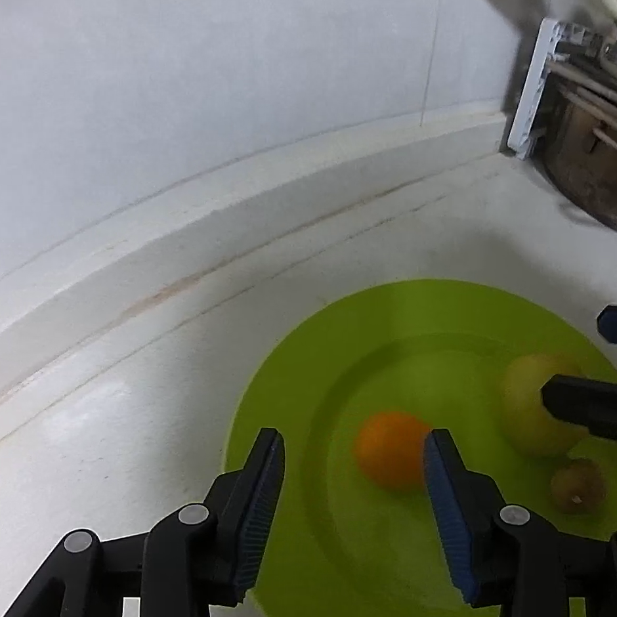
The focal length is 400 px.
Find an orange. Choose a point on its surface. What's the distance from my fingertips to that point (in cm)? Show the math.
Where the fingertips would meet: at (353, 441), depth ≈ 13.1 cm
Orange: at (389, 443), depth ≈ 15.8 cm
Forward = object depth − fingertip depth = 15.8 − 13.1 = 2.7 cm
Right of the fingertips ≈ 1.4 cm
Down from the fingertips ≈ 0.8 cm
Straight-line distance = √(forward² + right² + down²) = √(2.7² + 1.4² + 0.8²) = 3.1 cm
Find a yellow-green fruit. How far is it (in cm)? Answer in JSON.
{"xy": [535, 431], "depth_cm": 16.2}
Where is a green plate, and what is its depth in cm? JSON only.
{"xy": [356, 589], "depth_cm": 14.1}
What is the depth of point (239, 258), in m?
0.26
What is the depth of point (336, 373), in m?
0.20
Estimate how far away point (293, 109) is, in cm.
22.7
